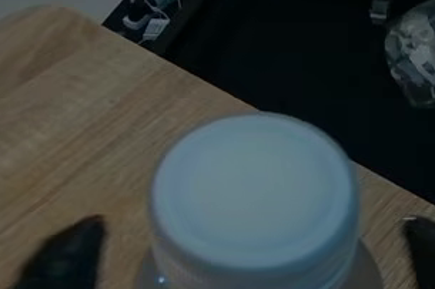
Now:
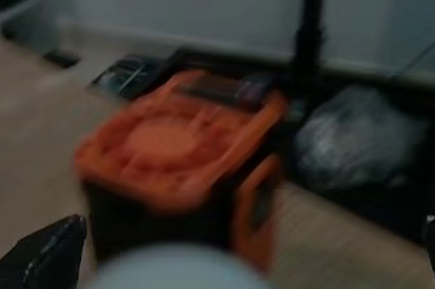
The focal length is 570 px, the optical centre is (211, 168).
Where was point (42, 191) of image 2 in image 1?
out of view
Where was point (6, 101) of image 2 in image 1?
hidden
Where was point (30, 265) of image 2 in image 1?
on the gripper
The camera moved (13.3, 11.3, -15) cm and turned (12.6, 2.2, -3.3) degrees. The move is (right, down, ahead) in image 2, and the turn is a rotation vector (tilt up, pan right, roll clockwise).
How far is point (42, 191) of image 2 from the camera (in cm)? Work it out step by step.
Match in image 1: out of view, so can't triangulate
Estimated depth ≈ 31.9 cm
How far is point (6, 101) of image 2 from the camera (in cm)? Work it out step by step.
Match in image 1: hidden, so can't triangulate
Estimated depth ≈ 41.0 cm
